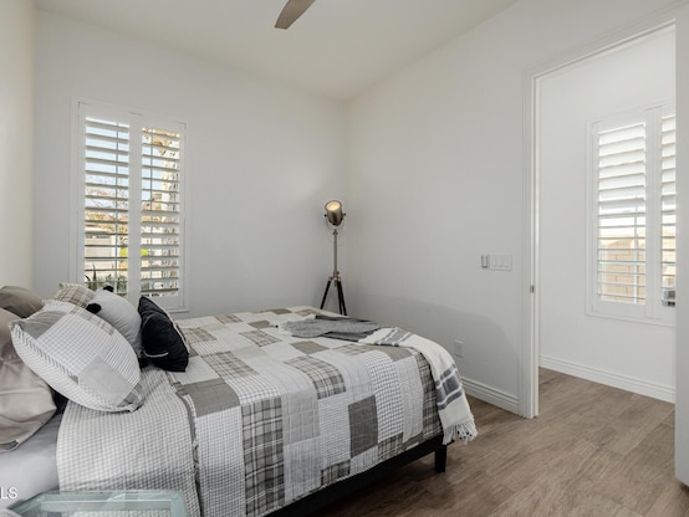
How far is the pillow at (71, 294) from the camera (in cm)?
178.0
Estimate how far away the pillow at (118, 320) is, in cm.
166.4
